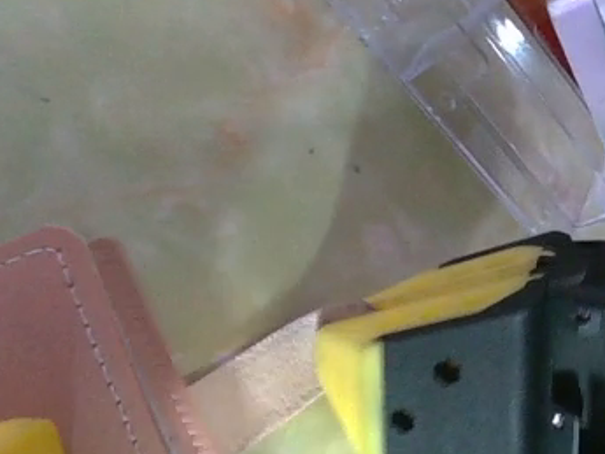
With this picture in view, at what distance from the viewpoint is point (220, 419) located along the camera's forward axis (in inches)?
6.94

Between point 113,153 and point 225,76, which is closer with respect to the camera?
point 113,153

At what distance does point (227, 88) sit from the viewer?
0.20m

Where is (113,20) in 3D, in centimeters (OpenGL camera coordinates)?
(-4.8, 5.4, -18.4)

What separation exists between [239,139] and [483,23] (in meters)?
0.10

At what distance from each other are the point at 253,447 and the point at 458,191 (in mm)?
113

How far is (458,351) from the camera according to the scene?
5.54 inches

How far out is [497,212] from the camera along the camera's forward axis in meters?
0.25

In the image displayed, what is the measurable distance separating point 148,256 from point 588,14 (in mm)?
115

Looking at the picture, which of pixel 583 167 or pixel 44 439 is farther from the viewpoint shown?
pixel 583 167

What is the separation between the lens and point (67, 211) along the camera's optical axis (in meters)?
0.17

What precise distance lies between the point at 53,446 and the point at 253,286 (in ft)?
0.31

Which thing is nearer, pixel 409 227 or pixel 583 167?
pixel 409 227

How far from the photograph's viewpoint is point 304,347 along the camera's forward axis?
192 mm

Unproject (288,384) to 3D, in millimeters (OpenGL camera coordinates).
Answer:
(-3, -42, -188)

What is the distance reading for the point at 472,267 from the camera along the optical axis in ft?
0.58

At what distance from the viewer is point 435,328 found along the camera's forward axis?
14.4 cm

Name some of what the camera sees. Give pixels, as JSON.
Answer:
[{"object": "card holder", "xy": [28, 374]}]
